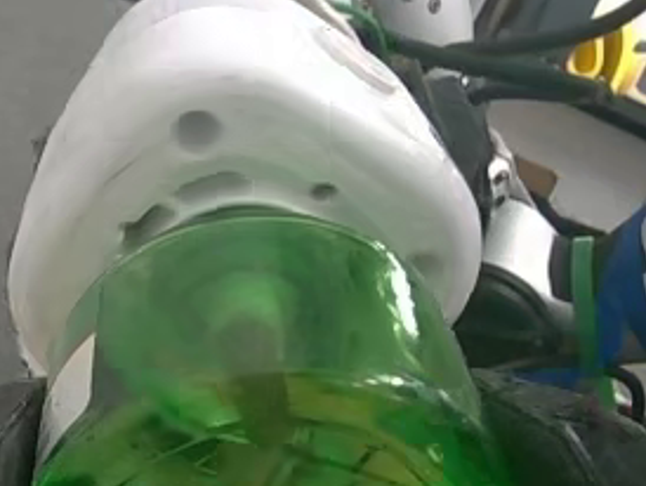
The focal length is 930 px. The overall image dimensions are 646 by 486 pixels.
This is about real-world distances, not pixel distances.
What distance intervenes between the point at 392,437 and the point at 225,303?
0.019 m

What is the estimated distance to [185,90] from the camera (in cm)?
10.2

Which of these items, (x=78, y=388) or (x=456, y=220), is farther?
(x=456, y=220)

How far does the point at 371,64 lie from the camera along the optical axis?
128 mm

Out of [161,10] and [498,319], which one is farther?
[498,319]

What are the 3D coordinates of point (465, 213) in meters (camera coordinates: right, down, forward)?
(0.017, -0.003, 0.118)

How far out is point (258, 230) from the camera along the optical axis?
94 millimetres

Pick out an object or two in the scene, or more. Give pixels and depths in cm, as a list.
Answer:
- bottle [255,475]: 7.8 cm

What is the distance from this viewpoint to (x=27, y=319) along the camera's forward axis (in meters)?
0.113

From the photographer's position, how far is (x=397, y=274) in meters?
0.096

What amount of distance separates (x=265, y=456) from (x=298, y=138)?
4.1cm

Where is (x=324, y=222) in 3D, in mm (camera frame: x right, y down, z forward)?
(0, -2, 95)

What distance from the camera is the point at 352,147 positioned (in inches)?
4.21

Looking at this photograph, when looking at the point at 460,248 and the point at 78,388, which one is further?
the point at 460,248

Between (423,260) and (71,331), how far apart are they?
4.5 centimetres

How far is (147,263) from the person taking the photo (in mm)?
92

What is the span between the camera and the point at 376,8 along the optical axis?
34.9 centimetres
